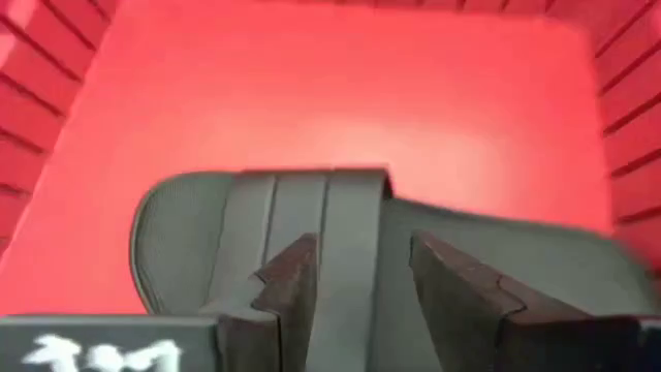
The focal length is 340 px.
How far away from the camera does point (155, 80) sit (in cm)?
26.8

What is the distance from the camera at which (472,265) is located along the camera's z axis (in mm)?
78

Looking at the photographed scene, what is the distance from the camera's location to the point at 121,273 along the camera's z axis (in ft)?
0.700

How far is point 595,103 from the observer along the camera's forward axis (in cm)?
23.3

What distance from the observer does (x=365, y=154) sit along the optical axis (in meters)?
0.237

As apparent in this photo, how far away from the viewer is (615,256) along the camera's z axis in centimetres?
17.6

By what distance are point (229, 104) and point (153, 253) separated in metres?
0.126

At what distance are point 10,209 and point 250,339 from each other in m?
0.273

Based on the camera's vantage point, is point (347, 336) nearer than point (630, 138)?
Yes

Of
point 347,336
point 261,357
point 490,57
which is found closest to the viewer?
point 261,357

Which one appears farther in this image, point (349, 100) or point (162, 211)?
point (349, 100)

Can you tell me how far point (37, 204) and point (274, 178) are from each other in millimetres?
194

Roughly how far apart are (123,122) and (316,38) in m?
0.165

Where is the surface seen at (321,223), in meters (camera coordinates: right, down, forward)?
(-0.005, 0.016, 0.154)

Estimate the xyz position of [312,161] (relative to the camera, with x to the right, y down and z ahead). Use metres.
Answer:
(-0.014, -0.019, 0.237)

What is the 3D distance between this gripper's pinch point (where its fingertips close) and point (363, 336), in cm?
4.9

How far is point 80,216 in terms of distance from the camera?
0.754 feet

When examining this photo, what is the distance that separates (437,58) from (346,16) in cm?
8.4

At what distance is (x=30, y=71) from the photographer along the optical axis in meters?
0.227

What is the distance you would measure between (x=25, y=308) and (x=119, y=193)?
8.7cm

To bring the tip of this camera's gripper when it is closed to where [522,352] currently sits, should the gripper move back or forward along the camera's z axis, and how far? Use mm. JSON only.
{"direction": "back", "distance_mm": 56}

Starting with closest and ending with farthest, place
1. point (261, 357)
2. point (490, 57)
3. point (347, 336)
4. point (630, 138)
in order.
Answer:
point (261, 357), point (347, 336), point (630, 138), point (490, 57)

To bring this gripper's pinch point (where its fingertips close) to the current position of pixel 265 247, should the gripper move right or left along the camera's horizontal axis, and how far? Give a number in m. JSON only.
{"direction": "left", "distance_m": 0.041}

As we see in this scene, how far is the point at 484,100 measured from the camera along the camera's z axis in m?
0.241

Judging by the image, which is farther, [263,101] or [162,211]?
[263,101]

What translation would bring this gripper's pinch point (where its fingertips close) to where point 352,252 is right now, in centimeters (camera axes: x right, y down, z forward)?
(-0.1, 1.0, 3.8)

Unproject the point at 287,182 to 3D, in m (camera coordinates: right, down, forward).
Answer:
(-0.022, -0.003, 0.164)
